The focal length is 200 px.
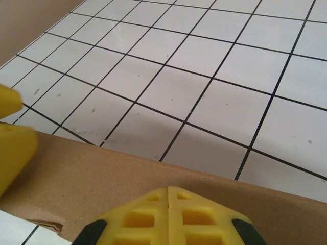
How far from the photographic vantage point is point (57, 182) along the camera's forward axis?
116 mm

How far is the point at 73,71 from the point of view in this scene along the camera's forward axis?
437 millimetres

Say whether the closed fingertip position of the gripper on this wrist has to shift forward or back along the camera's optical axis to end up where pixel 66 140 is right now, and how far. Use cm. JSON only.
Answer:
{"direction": "forward", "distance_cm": 3.7}

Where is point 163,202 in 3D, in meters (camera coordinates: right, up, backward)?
(0.000, -0.029, -0.074)

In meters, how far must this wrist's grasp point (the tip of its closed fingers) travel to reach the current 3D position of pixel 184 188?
0.012

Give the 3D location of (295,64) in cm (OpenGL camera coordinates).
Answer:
(21.7, 9.9, -33.0)

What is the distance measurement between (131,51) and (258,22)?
0.884 ft

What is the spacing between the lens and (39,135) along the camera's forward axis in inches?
5.31

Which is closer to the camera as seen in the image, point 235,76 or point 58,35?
point 235,76

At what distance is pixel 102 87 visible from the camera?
0.393 metres

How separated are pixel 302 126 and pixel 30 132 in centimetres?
30.8

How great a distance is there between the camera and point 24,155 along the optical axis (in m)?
0.108

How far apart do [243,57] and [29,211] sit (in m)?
0.372

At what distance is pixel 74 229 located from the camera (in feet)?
0.333

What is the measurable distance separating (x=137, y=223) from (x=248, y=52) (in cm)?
37.5

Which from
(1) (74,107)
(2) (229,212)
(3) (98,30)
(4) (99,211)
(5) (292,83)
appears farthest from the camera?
(3) (98,30)

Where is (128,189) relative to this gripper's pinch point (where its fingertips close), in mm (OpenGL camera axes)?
(-21, 0, -13)

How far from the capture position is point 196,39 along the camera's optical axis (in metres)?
0.415

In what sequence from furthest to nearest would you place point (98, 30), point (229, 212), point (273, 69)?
point (98, 30) → point (273, 69) → point (229, 212)

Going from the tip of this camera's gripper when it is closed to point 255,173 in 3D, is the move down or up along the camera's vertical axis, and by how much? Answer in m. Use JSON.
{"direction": "down", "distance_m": 0.027}

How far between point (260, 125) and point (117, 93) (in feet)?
0.812

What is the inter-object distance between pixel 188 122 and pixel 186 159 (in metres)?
0.061

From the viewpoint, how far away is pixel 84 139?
1.089ft

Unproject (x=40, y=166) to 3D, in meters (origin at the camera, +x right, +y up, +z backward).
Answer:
(-0.076, -0.026, -0.123)

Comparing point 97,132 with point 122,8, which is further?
point 122,8

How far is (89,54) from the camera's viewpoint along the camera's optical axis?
461 millimetres

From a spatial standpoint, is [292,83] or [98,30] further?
[98,30]
